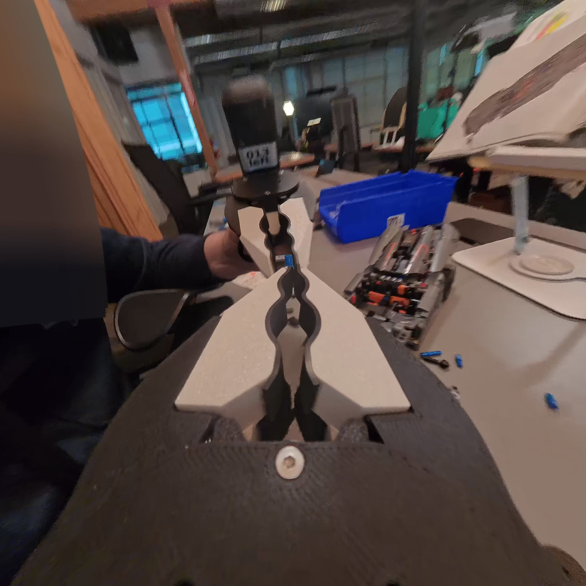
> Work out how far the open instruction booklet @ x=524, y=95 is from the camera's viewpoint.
About 14.9 in.
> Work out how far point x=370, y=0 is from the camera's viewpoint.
About 162.9 in.
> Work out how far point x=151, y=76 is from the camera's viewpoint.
About 182.8 in.
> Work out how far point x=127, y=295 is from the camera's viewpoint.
About 14.1 in.
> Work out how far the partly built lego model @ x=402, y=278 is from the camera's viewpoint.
About 13.9 in.
